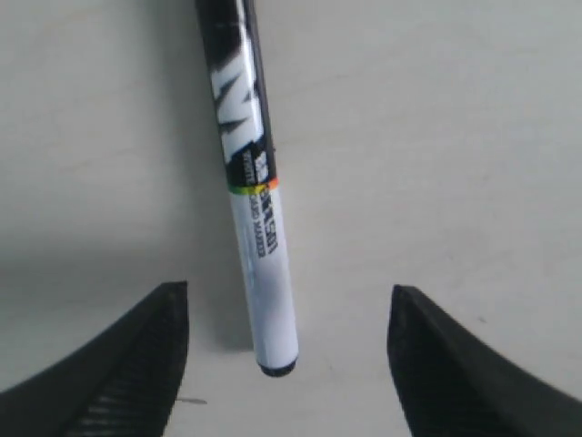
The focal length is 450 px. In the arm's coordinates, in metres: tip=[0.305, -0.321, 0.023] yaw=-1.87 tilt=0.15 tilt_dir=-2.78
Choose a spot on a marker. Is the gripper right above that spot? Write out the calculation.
Marker: pixel (261, 256)
Spot straight below the gripper: (288, 269)
Error right in the picture ~ -0.008 m
Error up in the picture ~ 0.007 m
Picture right, in the arm's axes = (cos(yaw), sin(yaw)) = (cos(-1.87), sin(-1.87)) = (-0.295, -0.956)
Picture up, in the arm's axes = (-sin(yaw), cos(yaw)) = (0.956, -0.295)
Move = error right * picture right + error up * picture up = -0.008 * (-0.295, -0.956) + 0.007 * (0.956, -0.295) = (0.009, 0.006) m
Target = tip + move = (0.305, -0.321) + (0.009, 0.006) = (0.314, -0.315) m
Length of the move = sqrt(0.009**2 + 0.006**2) = 0.011 m
Lined up (within 0.02 m)? 0.011 < 0.02, so yes
